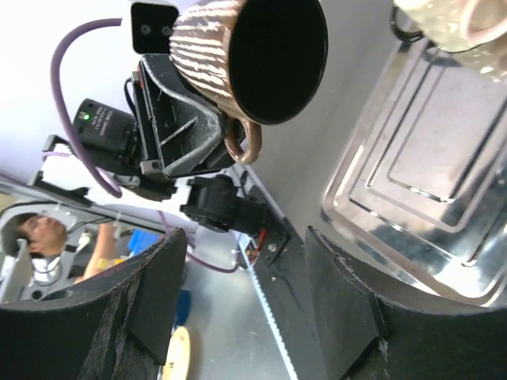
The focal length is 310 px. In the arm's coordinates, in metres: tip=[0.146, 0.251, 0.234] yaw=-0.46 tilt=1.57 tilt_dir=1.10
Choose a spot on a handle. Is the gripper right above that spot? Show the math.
Handle: at (243, 157)
Going straight down, the gripper lands at: (487, 316)
Gap right in the image ~ 0.000 m
Gap up in the image ~ 0.052 m
Image right, in the arm's axes = (cos(yaw), sin(yaw)) = (cos(-0.46), sin(-0.46)) = (0.896, -0.444)
Image up, in the arm's axes = (-sin(yaw), cos(yaw)) = (0.444, 0.896)
Move = gap right * image right + gap up * image up = 0.000 * (0.896, -0.444) + 0.052 * (0.444, 0.896) = (0.023, 0.047) m
New position = tip + move = (0.146, 0.251) + (0.023, 0.047) = (0.169, 0.298) m
Distance to move = sqrt(0.023**2 + 0.047**2) = 0.052 m
Lined up (within 0.02 m)? 0.052 >= 0.02, so no
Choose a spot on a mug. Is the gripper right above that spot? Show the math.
Mug: at (252, 55)
Going straight down, the gripper lands at: (487, 316)
Gap right in the image ~ 0.033 m, ignoring height (the point only appears left of the landing spot because of the viewpoint)
Gap up in the image ~ 0.108 m
Image right, in the arm's axes = (cos(yaw), sin(yaw)) = (cos(-0.46), sin(-0.46)) = (0.896, -0.444)
Image up, in the arm's axes = (-sin(yaw), cos(yaw)) = (0.444, 0.896)
Move = gap right * image right + gap up * image up = 0.033 * (0.896, -0.444) + 0.108 * (0.444, 0.896) = (0.078, 0.082) m
New position = tip + move = (0.146, 0.251) + (0.078, 0.082) = (0.224, 0.333) m
Distance to move = sqrt(0.078**2 + 0.082**2) = 0.113 m
Lined up (within 0.02 m)? 0.113 >= 0.02, so no
